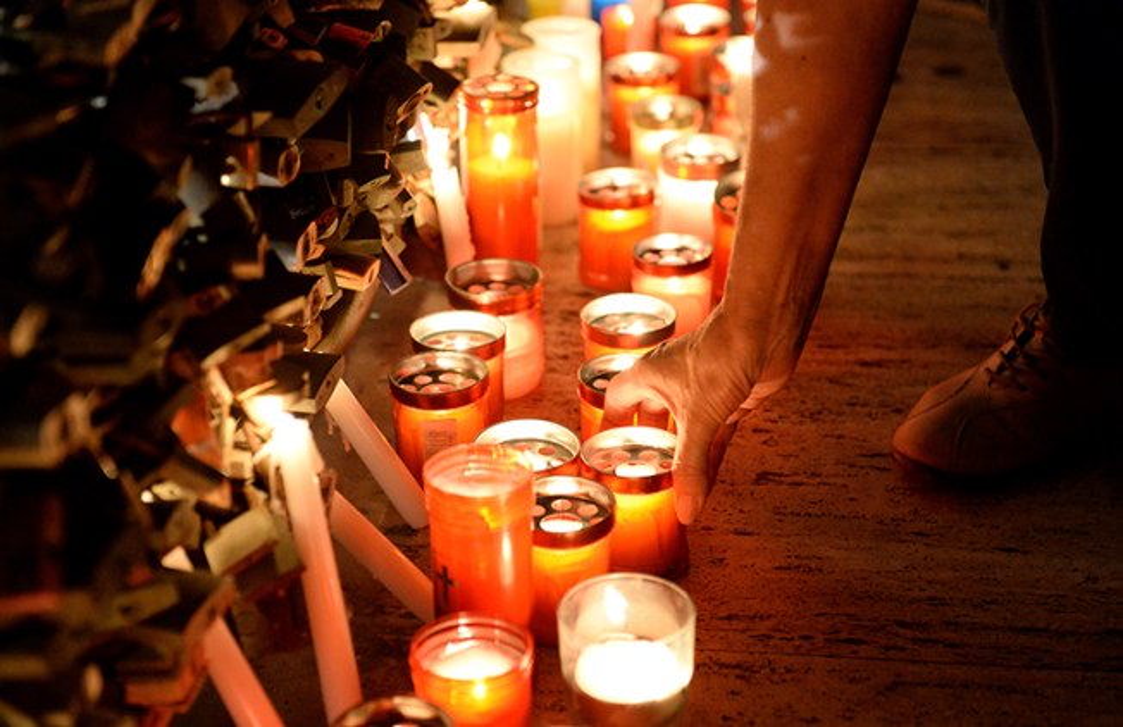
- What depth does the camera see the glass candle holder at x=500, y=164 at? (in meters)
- The camera is 1.711 m from the glass candle holder at x=500, y=164.
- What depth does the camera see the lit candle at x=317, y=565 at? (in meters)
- The camera is 1.212 m from the lit candle at x=317, y=565.
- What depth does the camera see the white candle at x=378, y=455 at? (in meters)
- The camera is 1.399 m from the white candle at x=378, y=455.
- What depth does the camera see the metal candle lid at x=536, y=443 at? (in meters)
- The camera is 1.395 m from the metal candle lid at x=536, y=443.
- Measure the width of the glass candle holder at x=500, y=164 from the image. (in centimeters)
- My estimate is 6.3 cm.
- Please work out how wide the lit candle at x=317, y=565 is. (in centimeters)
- My estimate is 1.8 cm.
